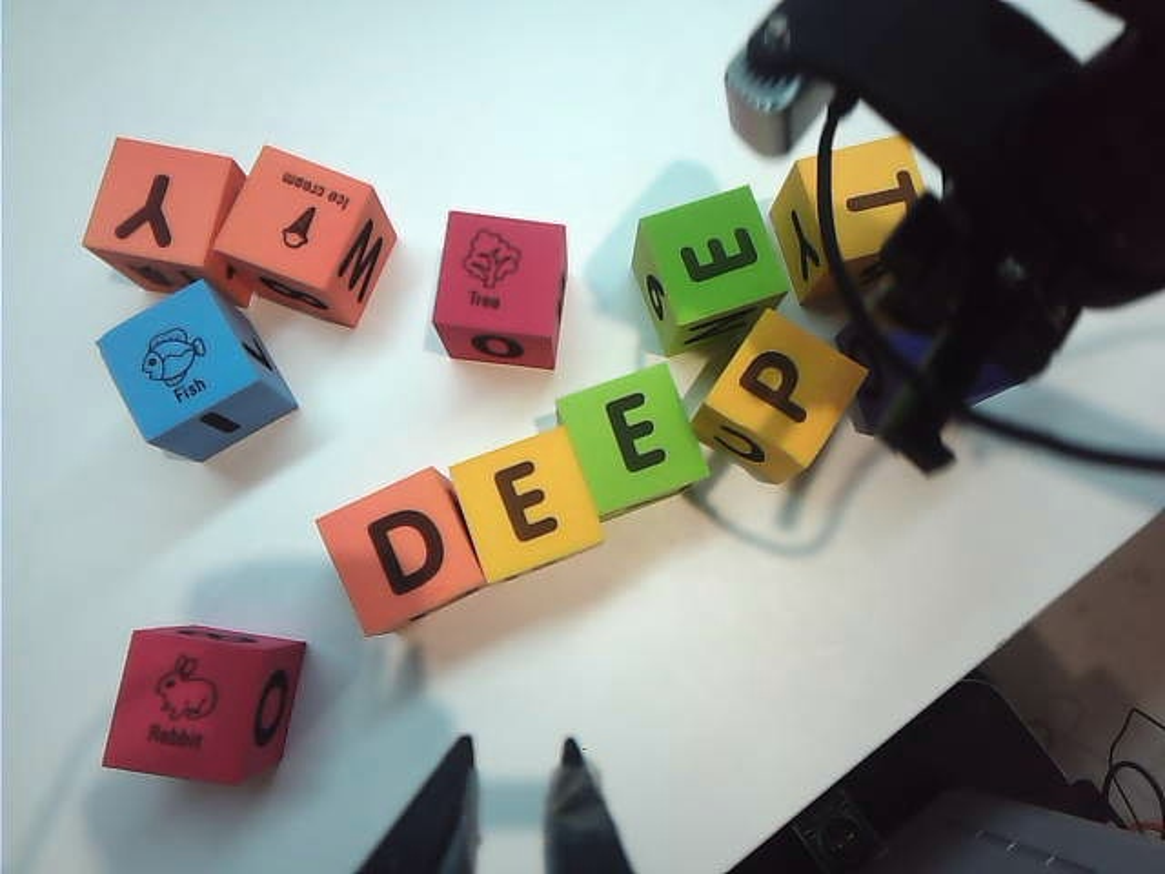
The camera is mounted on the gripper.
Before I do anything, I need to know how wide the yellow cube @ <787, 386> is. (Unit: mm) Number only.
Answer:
49
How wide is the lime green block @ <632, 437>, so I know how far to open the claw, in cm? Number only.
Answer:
4.8
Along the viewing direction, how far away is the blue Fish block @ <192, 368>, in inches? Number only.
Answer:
13.2
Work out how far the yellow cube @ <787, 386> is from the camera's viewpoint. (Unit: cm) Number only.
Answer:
33.9
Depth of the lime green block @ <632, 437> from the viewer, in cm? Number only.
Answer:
33.6
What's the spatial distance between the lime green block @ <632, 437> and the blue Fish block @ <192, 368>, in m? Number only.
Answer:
0.180
